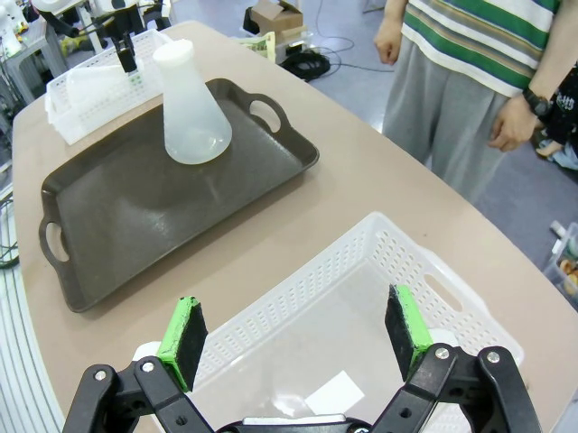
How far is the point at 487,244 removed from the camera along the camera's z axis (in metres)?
0.38

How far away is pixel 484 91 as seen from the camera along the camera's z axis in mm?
561

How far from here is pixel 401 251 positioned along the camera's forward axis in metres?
0.31

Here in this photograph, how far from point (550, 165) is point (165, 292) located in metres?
2.32

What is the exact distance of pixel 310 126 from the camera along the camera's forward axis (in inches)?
19.93

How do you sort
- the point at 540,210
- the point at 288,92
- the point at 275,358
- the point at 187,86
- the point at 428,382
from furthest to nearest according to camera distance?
the point at 540,210
the point at 288,92
the point at 187,86
the point at 275,358
the point at 428,382

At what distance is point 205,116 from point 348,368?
357 millimetres

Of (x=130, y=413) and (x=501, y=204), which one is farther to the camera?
(x=501, y=204)

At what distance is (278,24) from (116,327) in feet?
7.19

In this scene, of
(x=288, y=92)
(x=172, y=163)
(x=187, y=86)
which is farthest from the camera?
(x=288, y=92)

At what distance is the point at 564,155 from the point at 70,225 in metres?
2.58

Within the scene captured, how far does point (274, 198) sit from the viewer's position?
0.43m

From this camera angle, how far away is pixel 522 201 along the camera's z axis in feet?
4.96

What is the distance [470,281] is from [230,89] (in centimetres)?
49.0

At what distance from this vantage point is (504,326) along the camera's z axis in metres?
0.32

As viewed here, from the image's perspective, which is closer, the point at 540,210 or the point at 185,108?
the point at 185,108

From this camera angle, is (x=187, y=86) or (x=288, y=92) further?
(x=288, y=92)

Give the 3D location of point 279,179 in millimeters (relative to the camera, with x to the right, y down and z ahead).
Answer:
(-13, -61, 445)

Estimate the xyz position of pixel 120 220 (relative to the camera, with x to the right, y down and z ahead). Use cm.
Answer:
(-23.7, -0.4, 41.8)

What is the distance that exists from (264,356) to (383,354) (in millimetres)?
124

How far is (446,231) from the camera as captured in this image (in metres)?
0.39

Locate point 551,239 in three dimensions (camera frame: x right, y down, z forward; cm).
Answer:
(142.8, 8.6, 137.4)

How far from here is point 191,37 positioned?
73.2 centimetres
